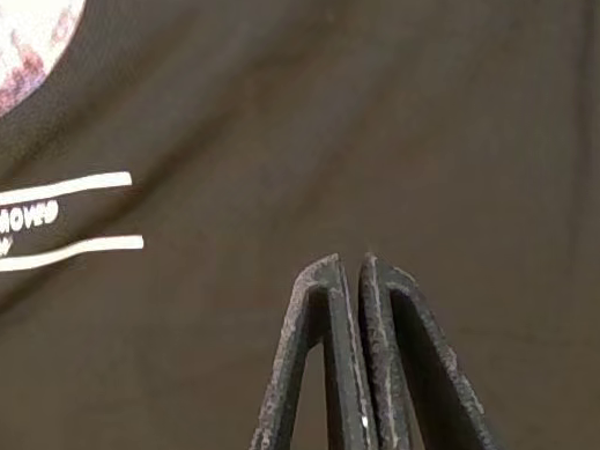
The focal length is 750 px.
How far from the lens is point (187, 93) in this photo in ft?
0.785

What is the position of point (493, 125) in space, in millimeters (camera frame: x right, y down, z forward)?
(54, -28, 212)

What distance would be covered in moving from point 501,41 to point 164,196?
114 mm

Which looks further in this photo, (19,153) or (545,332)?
(19,153)

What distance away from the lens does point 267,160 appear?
0.765ft

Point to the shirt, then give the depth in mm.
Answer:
(358,96), 223 mm

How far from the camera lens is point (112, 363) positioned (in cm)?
25.6

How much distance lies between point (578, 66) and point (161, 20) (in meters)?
0.127

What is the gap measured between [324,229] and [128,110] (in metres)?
0.076

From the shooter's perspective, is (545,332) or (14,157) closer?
(545,332)

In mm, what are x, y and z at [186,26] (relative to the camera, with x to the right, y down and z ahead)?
(-36, -62, 238)

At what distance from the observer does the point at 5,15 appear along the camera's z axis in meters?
0.259

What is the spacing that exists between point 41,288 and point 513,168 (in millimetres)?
165

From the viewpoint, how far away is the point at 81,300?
0.847 feet

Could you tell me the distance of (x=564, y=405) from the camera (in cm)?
20.9

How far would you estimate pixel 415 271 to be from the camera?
0.221 meters

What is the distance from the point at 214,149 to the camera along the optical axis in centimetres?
23.8
